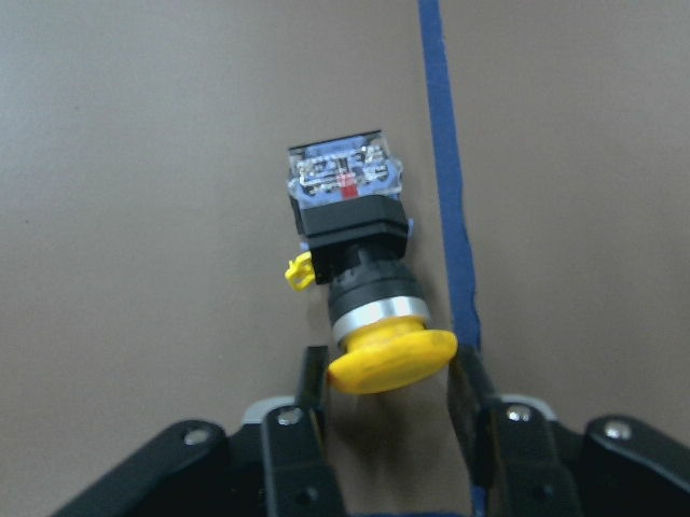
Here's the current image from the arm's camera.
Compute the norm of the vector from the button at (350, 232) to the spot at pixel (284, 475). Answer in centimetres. ~7.8 cm
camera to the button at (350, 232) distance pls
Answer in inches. ~5.8 in
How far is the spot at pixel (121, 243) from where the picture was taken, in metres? ~0.183 m
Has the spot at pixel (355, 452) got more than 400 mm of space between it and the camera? no
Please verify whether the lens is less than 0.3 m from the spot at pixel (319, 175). yes
